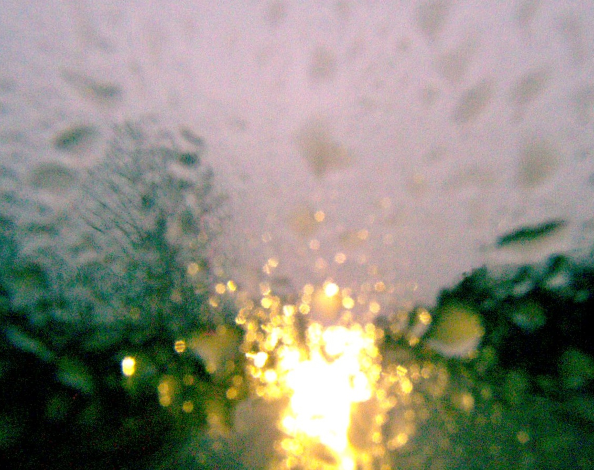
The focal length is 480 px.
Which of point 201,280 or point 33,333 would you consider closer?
point 201,280

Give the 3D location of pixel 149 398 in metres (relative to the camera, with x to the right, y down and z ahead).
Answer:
(-5.08, 5.58, 15.88)

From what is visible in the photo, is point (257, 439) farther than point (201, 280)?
No

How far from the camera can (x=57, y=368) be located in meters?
31.1

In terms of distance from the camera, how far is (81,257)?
72102mm

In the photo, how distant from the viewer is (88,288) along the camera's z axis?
242 feet

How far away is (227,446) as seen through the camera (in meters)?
7.60

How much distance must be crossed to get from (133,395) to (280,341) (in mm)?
46321

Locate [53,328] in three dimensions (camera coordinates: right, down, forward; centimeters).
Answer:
(-3364, 1313, 6699)

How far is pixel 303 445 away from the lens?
23.9 ft

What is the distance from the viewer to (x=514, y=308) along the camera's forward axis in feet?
91.6

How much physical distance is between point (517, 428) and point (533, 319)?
18.1 metres

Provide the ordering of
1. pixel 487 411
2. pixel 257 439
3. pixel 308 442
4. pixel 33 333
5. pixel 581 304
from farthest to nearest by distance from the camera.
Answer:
pixel 33 333, pixel 581 304, pixel 487 411, pixel 257 439, pixel 308 442

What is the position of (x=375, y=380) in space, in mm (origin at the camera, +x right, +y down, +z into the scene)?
(3495, 6329, 20003)

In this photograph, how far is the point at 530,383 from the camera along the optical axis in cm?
1808

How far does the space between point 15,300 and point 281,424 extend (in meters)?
65.7

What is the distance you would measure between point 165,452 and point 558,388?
14.0 metres

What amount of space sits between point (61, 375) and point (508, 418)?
26244 millimetres

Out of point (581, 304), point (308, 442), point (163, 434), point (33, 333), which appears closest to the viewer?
point (308, 442)

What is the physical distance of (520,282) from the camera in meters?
28.4

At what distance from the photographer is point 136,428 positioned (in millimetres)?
10677

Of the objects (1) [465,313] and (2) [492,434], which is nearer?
(2) [492,434]

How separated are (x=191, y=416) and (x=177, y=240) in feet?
53.0
